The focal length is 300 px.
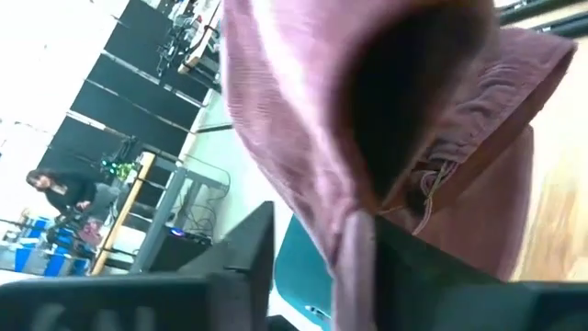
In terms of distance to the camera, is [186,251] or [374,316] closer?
[374,316]

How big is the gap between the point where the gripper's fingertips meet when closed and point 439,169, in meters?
0.06

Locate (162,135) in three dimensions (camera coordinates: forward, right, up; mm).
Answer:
(3632, -1642, 397)

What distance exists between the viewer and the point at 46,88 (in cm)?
318.0

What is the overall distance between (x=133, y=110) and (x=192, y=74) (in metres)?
0.93

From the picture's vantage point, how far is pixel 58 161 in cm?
315.3

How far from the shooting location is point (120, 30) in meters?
3.39

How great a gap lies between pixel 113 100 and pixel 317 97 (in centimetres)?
399.3

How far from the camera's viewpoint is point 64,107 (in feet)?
10.66

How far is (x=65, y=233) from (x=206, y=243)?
4.558ft

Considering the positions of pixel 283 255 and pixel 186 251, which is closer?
pixel 283 255

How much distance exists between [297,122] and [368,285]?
0.175 ft

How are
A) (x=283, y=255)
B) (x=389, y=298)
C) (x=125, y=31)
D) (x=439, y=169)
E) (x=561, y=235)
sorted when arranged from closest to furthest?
(x=389, y=298) < (x=439, y=169) < (x=561, y=235) < (x=283, y=255) < (x=125, y=31)

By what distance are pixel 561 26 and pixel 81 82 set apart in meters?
4.11

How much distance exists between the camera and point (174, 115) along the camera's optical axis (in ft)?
12.07

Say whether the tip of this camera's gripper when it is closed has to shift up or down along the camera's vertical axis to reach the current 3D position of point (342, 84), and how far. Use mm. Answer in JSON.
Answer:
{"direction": "up", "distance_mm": 43}

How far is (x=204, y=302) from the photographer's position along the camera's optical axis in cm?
4.1

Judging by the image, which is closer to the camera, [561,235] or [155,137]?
[561,235]

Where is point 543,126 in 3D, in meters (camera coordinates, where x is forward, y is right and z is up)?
(0.344, 0.289, 0.049)

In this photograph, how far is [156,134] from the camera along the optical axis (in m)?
3.60

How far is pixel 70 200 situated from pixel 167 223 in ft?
3.22

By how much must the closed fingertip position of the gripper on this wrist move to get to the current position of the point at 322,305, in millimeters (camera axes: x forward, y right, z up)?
(283, 24, -163)

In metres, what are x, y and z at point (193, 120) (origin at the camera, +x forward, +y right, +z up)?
(3.779, -1.308, 0.599)

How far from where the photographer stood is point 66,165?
3.18 meters

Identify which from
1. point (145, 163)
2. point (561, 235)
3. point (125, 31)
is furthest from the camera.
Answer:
point (125, 31)

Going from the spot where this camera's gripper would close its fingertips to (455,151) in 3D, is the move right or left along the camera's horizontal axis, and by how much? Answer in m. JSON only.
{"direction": "right", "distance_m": 0.060}

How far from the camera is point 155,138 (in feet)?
11.80
